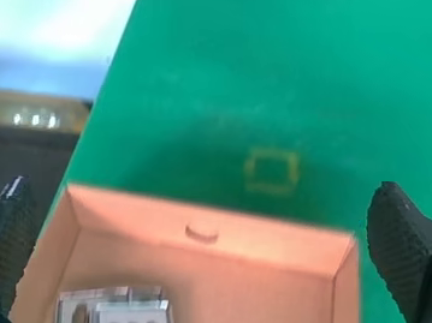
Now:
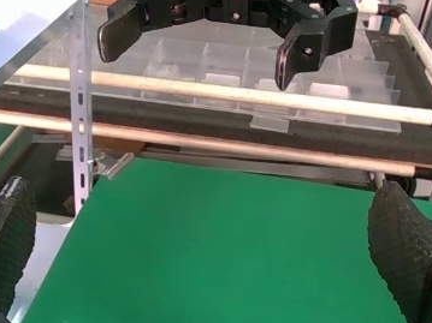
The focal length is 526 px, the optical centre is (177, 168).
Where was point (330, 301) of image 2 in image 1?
out of view
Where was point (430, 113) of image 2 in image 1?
out of view
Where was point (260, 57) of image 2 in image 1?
out of view
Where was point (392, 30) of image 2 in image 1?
out of view
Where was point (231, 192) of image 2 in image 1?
out of view
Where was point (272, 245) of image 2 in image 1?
out of view
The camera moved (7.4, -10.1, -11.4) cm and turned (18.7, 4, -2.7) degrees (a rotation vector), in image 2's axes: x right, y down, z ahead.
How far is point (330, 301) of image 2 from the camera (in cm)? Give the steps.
Match in image 1: out of view, so can't triangulate
Estimated depth ~ 61.3 cm
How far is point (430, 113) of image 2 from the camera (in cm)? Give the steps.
Match in image 1: out of view, so can't triangulate
Estimated depth ~ 89.9 cm
